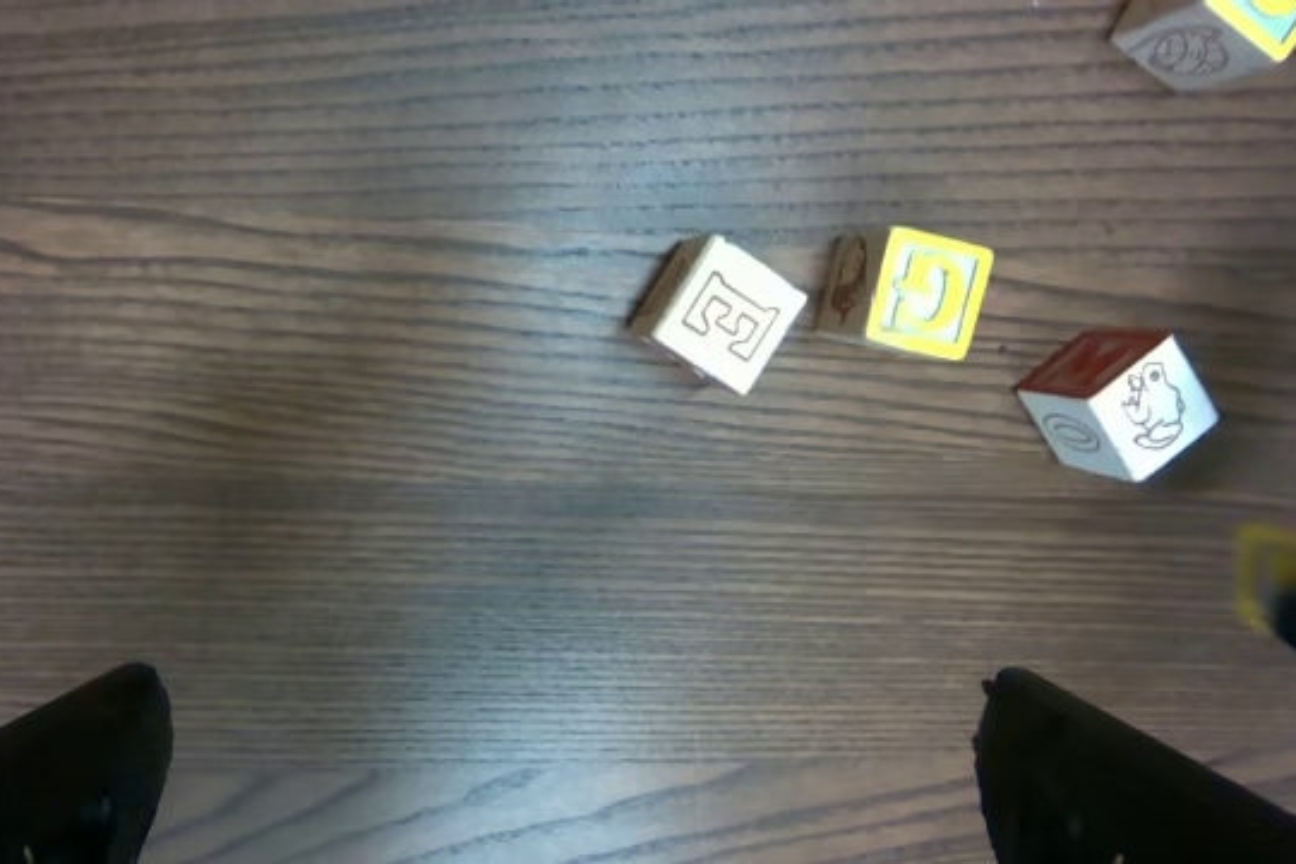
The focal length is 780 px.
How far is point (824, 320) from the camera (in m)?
0.224
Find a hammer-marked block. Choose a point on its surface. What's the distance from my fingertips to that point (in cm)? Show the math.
Where the fingertips would meet: at (554, 710), depth ≈ 9.5 cm
Hammer-marked block: at (721, 308), depth ≈ 19.5 cm
Ahead = object depth − fingertip depth = 19.5 − 9.5 = 10.0 cm
Right of the fingertips ≈ 4.1 cm
Down from the fingertips ≈ -6.5 cm
Straight-line distance = √(ahead² + right² + down²) = √(10.0² + 4.1² + (-6.5)²) = 12.6 cm
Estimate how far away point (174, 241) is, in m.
0.207
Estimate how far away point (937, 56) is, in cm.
22.1
